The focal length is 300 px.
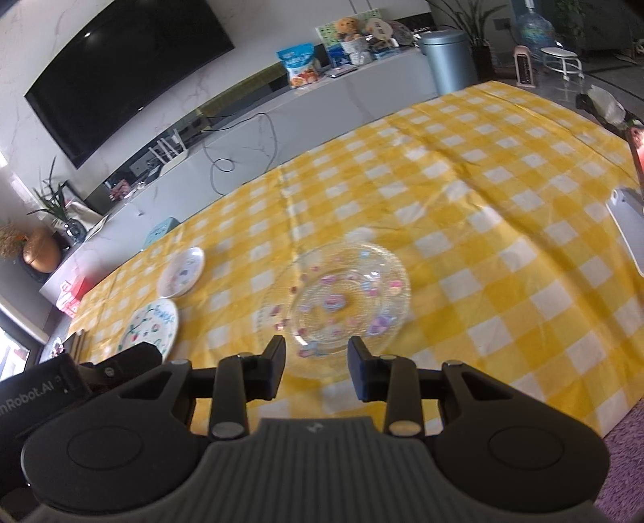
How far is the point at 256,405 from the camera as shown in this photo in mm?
244

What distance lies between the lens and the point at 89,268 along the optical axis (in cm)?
161.7

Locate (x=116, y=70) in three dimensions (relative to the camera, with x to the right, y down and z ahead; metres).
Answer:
(-1.051, -1.055, 1.051)

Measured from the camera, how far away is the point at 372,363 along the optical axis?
3.77 inches

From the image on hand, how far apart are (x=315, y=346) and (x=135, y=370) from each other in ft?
0.53

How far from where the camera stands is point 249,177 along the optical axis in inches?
59.58

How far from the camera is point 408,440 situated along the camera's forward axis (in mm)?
52

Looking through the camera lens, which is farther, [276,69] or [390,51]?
[276,69]

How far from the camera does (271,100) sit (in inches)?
56.16

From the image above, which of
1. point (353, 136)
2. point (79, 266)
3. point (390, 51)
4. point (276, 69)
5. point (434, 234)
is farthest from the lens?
point (79, 266)

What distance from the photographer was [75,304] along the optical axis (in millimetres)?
1499

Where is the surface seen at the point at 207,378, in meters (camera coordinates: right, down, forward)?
(-0.034, 0.033, 0.085)

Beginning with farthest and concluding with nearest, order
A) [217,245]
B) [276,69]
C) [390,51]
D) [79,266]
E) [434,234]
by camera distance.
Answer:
[79,266] → [276,69] → [390,51] → [217,245] → [434,234]

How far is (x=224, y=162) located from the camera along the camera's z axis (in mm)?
1430

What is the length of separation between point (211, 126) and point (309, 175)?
136.3 cm

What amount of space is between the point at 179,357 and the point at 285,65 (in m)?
1.59

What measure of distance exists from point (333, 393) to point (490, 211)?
0.763 ft

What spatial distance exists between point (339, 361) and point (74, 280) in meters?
2.11

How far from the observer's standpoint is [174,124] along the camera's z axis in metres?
1.44

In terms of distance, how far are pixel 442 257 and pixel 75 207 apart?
2.11 metres

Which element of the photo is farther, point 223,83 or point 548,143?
point 223,83

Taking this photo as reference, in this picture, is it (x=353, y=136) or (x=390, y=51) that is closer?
(x=353, y=136)

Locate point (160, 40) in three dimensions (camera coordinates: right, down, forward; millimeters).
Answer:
(-784, -1158, 1028)
